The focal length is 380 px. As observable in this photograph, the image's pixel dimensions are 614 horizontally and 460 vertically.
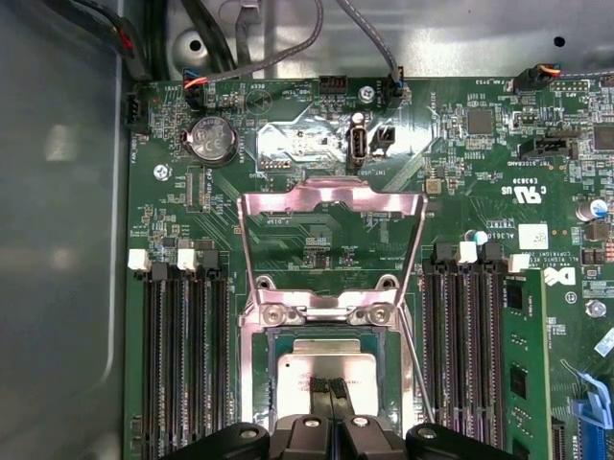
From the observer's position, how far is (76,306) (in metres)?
0.141

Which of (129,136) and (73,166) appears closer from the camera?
(73,166)

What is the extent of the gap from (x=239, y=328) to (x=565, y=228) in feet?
0.505

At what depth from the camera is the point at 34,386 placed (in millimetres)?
119

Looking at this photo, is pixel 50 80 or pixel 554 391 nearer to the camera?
pixel 50 80

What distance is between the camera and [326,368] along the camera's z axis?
0.525 ft

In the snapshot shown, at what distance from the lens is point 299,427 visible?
0.343 feet

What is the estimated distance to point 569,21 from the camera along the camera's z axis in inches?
7.52

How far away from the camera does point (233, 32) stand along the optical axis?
0.642 ft

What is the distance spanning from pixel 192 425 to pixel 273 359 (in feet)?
0.153

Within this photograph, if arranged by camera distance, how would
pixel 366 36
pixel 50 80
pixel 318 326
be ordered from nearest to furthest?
1. pixel 50 80
2. pixel 318 326
3. pixel 366 36

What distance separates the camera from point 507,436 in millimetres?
159

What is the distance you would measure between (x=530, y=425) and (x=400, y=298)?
6.8cm

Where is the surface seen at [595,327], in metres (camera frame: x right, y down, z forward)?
(0.129, 0.042, 0.168)

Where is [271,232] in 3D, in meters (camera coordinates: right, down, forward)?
(-0.016, -0.001, 0.172)

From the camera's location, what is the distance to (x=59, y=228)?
0.434 feet

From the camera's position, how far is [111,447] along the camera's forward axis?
0.163 meters

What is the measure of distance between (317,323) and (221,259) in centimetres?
5.2

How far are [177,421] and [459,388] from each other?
0.124m

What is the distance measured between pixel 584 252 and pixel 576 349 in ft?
0.142

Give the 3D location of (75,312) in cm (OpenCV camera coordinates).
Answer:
(-8.7, 2.9, 14.1)

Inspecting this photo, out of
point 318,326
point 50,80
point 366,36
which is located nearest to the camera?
point 50,80
